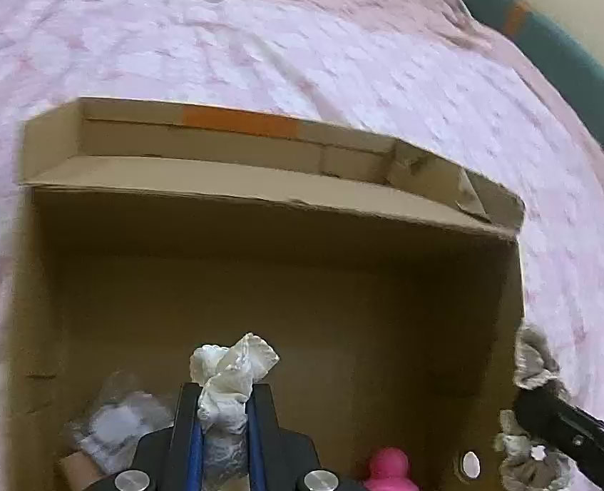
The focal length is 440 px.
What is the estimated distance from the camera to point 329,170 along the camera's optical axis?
0.399 m

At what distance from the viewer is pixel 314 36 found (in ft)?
2.363

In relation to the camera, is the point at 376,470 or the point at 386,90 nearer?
the point at 376,470

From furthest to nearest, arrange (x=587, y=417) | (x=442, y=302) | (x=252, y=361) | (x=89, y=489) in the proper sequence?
(x=442, y=302) → (x=587, y=417) → (x=252, y=361) → (x=89, y=489)

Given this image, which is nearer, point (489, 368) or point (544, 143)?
point (489, 368)

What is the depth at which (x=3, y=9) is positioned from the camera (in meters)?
0.410

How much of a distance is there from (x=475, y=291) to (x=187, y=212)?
8.06 inches

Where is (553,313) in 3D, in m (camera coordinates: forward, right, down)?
(0.468, 0.309, 0.074)

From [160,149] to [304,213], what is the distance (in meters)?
0.186

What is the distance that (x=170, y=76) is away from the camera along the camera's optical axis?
50.0 centimetres

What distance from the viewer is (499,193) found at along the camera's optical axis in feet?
0.954

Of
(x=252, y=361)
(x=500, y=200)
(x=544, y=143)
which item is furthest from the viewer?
(x=544, y=143)

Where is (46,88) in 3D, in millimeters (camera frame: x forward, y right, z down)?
(394, -265, -176)

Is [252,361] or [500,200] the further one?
[500,200]

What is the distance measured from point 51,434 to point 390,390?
0.774 feet

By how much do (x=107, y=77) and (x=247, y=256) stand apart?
1.068 feet

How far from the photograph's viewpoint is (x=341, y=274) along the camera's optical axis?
1.059ft

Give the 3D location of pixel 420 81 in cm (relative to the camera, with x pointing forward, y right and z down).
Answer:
(74.3, 22.3, -29.6)

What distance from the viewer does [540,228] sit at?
1.899 feet

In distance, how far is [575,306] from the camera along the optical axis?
48.4 centimetres

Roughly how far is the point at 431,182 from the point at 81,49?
0.433 metres

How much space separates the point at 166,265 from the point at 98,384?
89 mm

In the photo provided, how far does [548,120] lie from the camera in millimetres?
841
